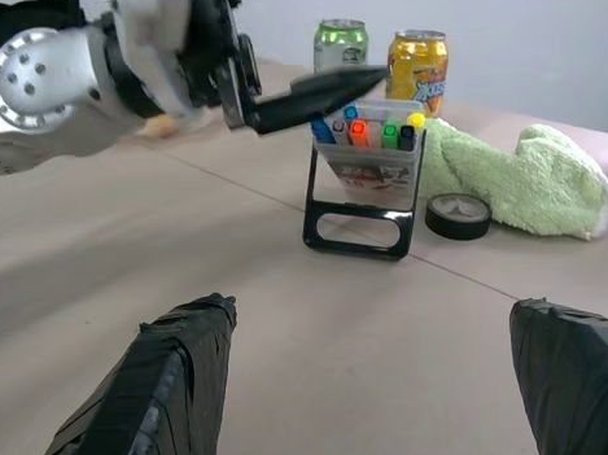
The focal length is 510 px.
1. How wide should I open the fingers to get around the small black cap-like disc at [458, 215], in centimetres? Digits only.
4.7
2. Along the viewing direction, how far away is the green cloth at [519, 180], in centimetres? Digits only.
37.7
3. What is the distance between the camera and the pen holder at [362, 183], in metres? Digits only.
0.386
